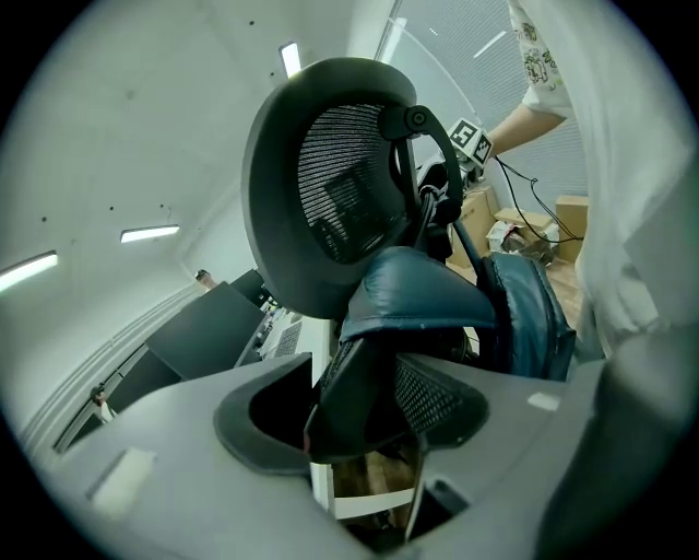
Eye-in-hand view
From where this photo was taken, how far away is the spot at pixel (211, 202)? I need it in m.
2.474
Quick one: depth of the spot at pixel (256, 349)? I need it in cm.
90.4
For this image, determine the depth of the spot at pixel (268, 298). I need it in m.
1.539
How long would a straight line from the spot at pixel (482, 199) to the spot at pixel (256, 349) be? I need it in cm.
211.1
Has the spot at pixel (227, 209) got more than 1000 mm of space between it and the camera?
Yes
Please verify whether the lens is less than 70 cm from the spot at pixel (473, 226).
No
